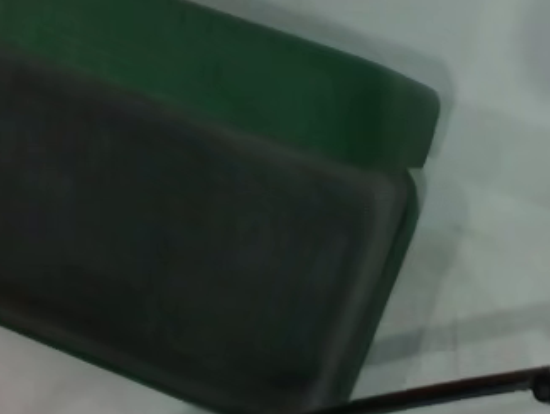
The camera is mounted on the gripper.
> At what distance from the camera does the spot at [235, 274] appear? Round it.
About 10 inches
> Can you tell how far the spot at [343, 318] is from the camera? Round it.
About 9 inches
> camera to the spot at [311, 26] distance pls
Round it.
About 10 inches
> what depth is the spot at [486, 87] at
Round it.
About 10 inches
